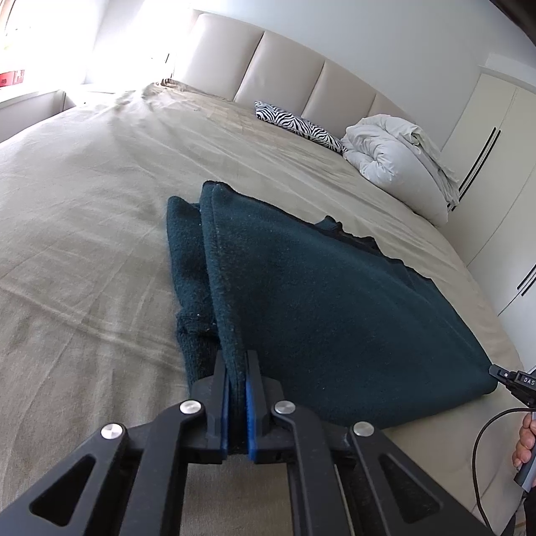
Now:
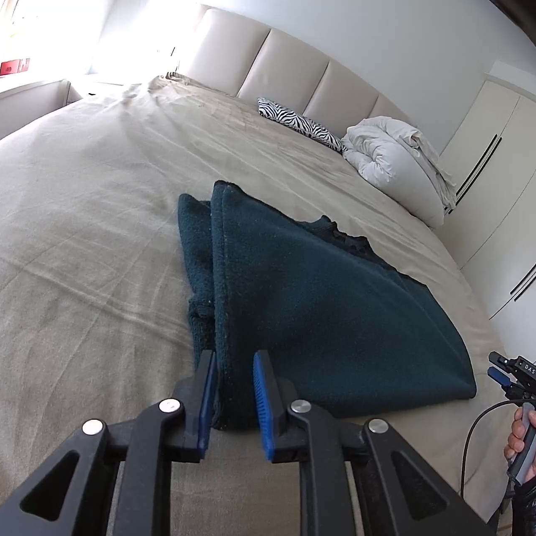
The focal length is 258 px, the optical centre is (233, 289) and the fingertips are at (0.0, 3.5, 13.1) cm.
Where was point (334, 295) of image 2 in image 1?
[339, 292]
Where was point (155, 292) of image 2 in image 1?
[138, 307]
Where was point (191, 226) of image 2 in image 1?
[180, 231]
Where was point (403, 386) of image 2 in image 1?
[417, 388]
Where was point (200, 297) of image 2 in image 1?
[188, 311]
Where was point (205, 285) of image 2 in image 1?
[194, 296]
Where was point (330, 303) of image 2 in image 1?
[336, 301]
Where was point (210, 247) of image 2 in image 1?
[201, 244]
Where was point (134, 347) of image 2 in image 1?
[111, 372]
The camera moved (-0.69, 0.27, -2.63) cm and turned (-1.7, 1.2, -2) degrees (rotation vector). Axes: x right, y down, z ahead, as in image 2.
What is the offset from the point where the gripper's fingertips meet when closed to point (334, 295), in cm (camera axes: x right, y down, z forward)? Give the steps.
Same point in image 1: (339, 292)
Lens distortion: small
Without the rotation = (339, 292) rotated by (1.7, -1.2, 2) degrees = (333, 288)
Disparity in y = 288 - 295 = -7 px, too small to triangulate
Estimated depth ≈ 22.9 cm
Right of the camera ≈ 9.5 cm
Down from the camera ≈ 0.5 cm
Offset = (right, down, depth) - fingertips = (9.5, 0.5, 22.9) - (0.0, 3.5, 13.1) = (9.5, -3.0, 9.8) cm
Between the fingers? no
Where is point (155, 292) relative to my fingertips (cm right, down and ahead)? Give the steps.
Same point in image 1: (138, 307)
Lens distortion: too large to triangulate
Estimated depth ≈ 17.1 cm
Right of the camera = (x - centre x) · depth / focal length = (155 - 233) · 17.1 / 258 = -5.2 cm
Down from the camera = (y - centre y) · depth / focal length = (292 - 289) · 17.1 / 258 = 0.2 cm
Offset = (right, down, depth) - fingertips = (-5.2, 0.2, 17.1) - (0.0, 3.5, 13.1) = (-5.2, -3.3, 4.0) cm
Between the fingers? no
